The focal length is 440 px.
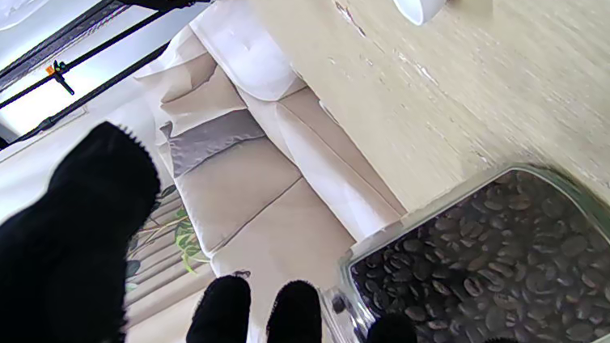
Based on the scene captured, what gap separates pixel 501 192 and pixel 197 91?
93.8 cm

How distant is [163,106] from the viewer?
106.9 centimetres

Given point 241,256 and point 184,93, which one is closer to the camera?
point 241,256

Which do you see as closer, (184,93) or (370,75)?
(370,75)

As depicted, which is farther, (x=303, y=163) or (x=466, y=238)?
(x=303, y=163)

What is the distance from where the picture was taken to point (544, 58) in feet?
0.657

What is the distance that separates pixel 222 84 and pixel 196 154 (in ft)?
0.826

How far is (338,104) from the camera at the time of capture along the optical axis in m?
0.725

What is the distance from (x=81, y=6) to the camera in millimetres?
2809

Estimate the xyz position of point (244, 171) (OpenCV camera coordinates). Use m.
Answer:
(-0.113, 0.001, 0.812)

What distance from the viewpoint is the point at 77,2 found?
279.3 centimetres

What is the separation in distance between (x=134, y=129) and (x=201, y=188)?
0.360m

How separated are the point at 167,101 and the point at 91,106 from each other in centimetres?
19.6

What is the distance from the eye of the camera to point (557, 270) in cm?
20.5

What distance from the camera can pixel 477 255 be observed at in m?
0.216

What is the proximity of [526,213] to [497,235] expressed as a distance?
1.7cm

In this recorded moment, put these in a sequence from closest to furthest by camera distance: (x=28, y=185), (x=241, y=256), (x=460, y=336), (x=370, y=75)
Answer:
(x=460, y=336) → (x=370, y=75) → (x=241, y=256) → (x=28, y=185)

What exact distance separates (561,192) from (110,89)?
1.076m

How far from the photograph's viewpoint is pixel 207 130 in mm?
936

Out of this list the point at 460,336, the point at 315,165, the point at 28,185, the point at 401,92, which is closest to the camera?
the point at 460,336

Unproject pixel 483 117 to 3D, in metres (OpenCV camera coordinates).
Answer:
(0.110, -0.033, 0.283)

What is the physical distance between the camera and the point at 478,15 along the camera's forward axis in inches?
9.00

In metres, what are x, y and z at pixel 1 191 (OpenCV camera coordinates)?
(-0.764, 0.049, 1.061)
